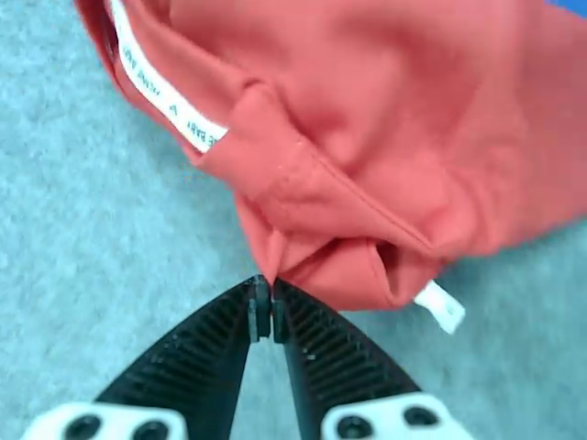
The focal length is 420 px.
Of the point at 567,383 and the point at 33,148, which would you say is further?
the point at 33,148

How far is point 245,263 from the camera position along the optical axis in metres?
0.199

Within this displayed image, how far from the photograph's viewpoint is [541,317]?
0.185 meters

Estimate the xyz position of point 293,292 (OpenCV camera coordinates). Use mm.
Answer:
(3, 23, 122)

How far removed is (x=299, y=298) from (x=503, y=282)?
0.116m

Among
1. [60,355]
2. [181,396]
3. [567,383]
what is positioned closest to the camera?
[181,396]

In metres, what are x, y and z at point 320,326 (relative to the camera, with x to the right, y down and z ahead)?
(0.009, 0.028, 0.105)

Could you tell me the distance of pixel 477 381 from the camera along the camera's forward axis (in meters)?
0.187

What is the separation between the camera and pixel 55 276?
210mm

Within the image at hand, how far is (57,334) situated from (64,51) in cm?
14.1

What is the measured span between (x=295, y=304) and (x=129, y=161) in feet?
0.429

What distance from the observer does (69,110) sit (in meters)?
0.210

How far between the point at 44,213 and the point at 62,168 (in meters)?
0.024

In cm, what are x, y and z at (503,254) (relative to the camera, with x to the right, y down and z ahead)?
(9.8, 1.7, 18.7)

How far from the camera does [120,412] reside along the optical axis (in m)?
0.074

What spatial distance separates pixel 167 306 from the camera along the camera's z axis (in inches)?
8.01

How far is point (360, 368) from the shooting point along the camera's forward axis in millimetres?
90

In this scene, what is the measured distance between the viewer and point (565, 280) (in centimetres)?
18.4

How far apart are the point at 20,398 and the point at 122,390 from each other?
0.173m

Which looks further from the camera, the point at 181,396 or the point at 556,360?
the point at 556,360

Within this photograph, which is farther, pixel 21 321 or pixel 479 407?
pixel 21 321

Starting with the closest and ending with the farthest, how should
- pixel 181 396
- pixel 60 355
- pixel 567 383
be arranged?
1. pixel 181 396
2. pixel 567 383
3. pixel 60 355

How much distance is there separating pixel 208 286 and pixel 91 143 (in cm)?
9.2
